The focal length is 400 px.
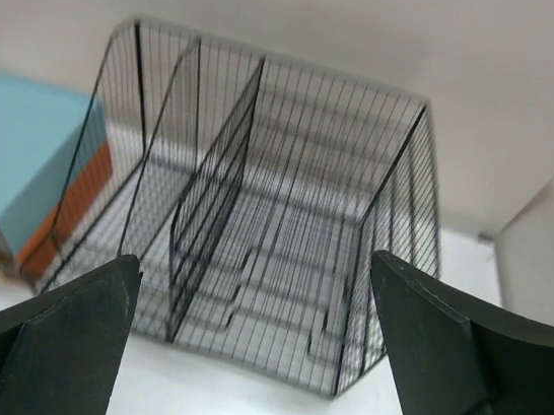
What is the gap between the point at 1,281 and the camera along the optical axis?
1.647ft

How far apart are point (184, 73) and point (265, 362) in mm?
454

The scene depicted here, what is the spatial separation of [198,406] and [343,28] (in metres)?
0.51

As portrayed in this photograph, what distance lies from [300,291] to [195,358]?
0.568 feet

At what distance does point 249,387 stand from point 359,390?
0.14 meters

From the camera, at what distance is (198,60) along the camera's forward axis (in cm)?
60.8

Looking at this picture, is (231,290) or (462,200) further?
(462,200)

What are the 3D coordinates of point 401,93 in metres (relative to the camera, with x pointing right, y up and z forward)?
(0.180, 0.164, 0.582)

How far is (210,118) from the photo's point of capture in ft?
2.25

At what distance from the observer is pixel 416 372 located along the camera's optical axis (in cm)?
10.4

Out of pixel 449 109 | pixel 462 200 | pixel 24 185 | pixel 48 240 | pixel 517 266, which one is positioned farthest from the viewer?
pixel 462 200

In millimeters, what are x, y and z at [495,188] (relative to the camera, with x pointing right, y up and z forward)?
(355, 31, 654)

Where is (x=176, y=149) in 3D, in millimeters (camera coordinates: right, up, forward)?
(-183, 105, 723)

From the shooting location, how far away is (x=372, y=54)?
21.76 inches

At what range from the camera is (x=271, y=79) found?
0.61 m

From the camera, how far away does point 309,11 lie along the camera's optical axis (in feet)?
1.75

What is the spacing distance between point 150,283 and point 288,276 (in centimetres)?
19.5

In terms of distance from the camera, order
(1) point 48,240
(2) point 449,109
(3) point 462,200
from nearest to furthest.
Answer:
1. (1) point 48,240
2. (2) point 449,109
3. (3) point 462,200

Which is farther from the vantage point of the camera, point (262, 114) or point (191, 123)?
point (191, 123)

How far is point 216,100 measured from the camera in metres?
0.66

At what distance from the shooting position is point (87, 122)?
1.723 ft

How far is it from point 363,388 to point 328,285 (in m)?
0.15

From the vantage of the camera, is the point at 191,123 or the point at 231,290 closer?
the point at 231,290
